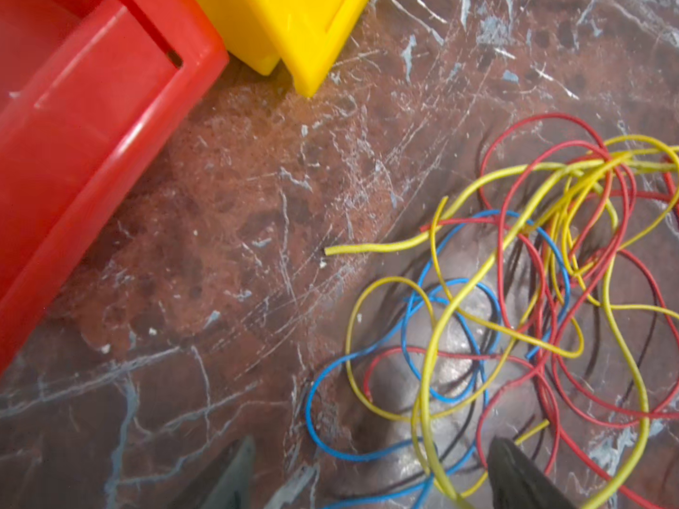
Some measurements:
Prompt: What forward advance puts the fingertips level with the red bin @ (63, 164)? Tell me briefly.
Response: That'd be 2.5 centimetres.

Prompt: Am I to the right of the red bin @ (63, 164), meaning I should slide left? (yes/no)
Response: Yes

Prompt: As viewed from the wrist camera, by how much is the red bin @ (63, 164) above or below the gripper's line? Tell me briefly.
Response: A correction of 7.4 centimetres up.

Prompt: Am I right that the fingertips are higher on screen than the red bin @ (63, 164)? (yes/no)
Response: No.

